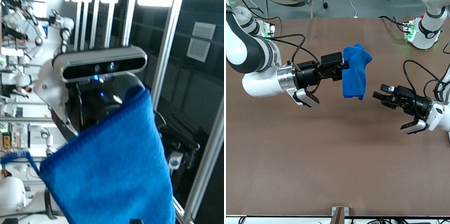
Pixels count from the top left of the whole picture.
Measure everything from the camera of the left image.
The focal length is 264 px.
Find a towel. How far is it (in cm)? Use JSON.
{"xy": [108, 185], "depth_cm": 22.9}
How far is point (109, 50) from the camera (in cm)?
29.5
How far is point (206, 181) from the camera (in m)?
1.134
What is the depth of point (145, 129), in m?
0.237
